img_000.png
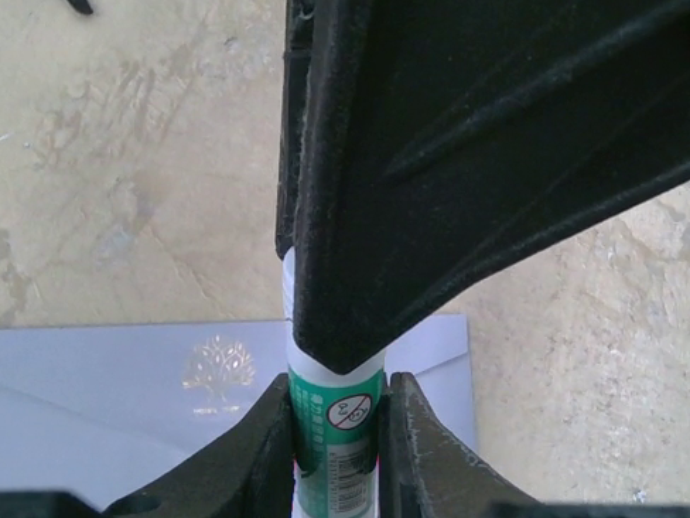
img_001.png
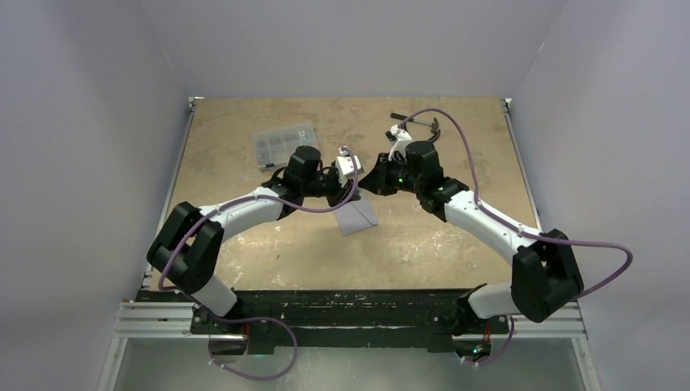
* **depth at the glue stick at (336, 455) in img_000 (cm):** 13
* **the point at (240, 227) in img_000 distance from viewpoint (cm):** 29
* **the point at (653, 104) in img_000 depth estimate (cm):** 8
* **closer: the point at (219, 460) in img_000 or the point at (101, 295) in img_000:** point at (219, 460) in img_000
